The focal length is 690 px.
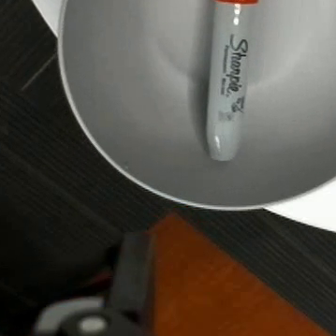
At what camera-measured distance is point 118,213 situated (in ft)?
4.344

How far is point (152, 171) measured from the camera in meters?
0.351

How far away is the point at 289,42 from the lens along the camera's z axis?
1.240 ft

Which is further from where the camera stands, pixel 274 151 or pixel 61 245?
pixel 61 245

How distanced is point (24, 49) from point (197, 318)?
2.201 ft

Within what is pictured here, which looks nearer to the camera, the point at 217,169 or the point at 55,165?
the point at 217,169

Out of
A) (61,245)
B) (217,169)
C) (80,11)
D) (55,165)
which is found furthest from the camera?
(61,245)

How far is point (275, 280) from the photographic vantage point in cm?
141.5

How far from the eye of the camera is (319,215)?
44.3 centimetres

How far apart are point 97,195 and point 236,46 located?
0.971 metres

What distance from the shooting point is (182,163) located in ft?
1.205

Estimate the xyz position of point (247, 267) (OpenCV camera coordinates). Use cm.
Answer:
(16.4, 20.4, 139.6)

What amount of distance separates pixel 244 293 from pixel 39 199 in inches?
18.34

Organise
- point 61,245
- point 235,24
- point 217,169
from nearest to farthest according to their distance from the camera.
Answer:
point 235,24 < point 217,169 < point 61,245

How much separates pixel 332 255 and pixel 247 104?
105.4 cm

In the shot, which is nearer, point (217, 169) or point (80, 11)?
point (80, 11)

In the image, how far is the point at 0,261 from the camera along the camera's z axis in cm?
138.5

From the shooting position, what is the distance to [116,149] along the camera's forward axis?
1.123 feet

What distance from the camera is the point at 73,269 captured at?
1.391 m

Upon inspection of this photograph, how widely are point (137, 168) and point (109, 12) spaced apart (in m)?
0.078

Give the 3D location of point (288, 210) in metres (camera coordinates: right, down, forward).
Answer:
(0.078, 0.027, 0.439)

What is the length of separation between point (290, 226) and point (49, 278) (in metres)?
0.499

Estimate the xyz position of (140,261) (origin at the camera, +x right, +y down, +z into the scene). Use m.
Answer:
(-0.005, 0.019, 0.140)
